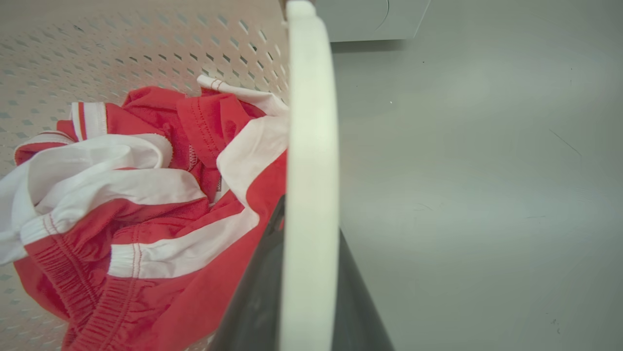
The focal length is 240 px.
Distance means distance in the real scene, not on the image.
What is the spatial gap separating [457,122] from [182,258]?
229 millimetres

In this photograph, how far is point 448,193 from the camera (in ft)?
0.606

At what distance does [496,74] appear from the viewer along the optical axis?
0.196 meters

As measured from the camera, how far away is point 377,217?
0.191m

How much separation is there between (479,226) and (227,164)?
0.616 ft

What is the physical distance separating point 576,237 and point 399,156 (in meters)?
0.142

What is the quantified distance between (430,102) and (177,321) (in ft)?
0.785

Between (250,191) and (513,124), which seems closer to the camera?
(250,191)

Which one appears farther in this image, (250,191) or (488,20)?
(488,20)

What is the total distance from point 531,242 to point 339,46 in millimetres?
223

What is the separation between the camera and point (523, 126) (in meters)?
0.187

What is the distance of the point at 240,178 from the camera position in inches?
5.96

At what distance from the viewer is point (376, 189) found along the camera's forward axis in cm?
19.3

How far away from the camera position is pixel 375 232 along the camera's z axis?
190 millimetres

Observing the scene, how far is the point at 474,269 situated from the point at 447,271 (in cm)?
2.0

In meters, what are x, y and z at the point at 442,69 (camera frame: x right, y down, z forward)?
(0.111, -0.107, 0.202)

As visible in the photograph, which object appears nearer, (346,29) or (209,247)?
(209,247)

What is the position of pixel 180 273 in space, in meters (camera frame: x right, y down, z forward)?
(-0.084, 0.050, 0.151)

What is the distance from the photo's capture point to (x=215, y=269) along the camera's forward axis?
0.450ft

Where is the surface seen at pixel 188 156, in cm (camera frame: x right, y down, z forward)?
(-9.7, -3.1, 18.7)

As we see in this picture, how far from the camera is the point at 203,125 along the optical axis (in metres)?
0.170
